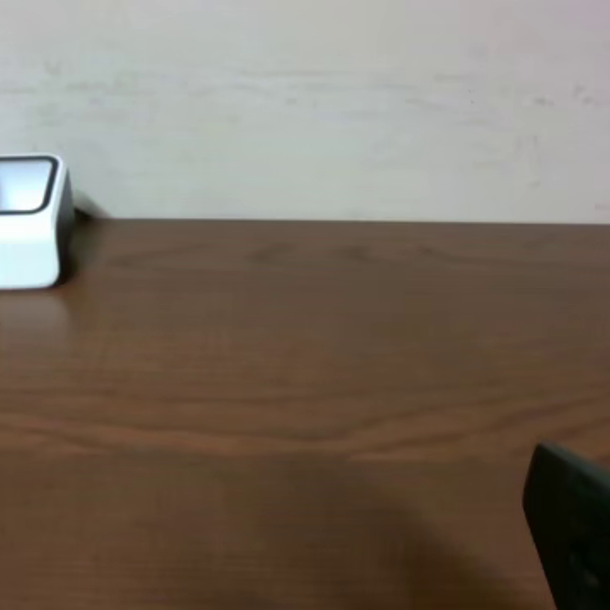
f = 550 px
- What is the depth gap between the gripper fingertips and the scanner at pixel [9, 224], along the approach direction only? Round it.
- The scanner at pixel [9, 224]: 37 cm.
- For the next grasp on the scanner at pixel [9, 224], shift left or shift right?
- From what I can see, left.
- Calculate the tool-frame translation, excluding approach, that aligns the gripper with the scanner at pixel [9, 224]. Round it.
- It's 19 cm to the left and 6 cm down.
